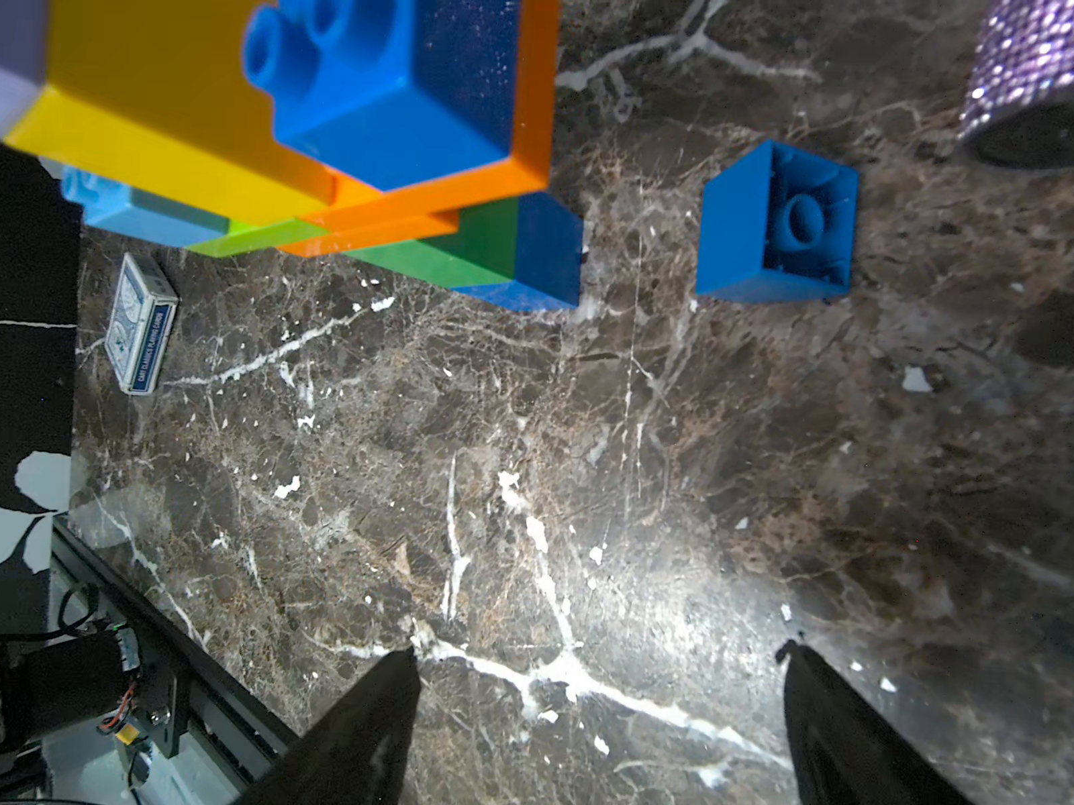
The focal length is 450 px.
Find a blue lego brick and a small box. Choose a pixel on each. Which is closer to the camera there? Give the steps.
Blue lego brick: at (779, 216), depth: about 12.1 cm
Small box: at (143, 308), depth: about 35.7 cm
Depths: 12.1 < 35.7
Answer: blue lego brick
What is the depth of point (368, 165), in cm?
7.2
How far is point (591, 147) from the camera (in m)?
0.18
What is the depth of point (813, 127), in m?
0.14
